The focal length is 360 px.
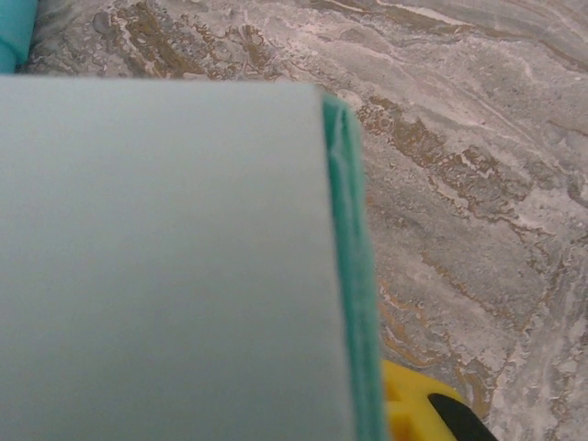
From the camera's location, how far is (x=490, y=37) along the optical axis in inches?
9.93

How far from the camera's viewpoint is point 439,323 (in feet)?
0.661

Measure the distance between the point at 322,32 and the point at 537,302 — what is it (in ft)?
0.706

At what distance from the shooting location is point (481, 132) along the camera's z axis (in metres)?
0.234

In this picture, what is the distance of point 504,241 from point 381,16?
16.8cm

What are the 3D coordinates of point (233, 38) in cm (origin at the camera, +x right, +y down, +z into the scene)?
(-3.8, -11.4, 22.3)

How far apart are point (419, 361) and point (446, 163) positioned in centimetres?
12.0

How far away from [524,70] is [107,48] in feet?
0.901

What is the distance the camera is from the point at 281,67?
22.3 centimetres

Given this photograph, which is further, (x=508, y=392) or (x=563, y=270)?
(x=563, y=270)

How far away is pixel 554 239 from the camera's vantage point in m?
0.224

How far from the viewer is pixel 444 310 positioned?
203 millimetres

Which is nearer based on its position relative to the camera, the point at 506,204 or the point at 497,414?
the point at 497,414

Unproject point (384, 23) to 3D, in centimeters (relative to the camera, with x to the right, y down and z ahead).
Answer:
(6.1, -13.4, 24.2)

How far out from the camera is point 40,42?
20.4 centimetres

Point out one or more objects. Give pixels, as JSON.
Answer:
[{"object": "card panel", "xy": [165, 257]}]

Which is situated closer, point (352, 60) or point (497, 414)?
point (497, 414)

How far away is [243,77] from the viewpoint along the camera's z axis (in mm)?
218
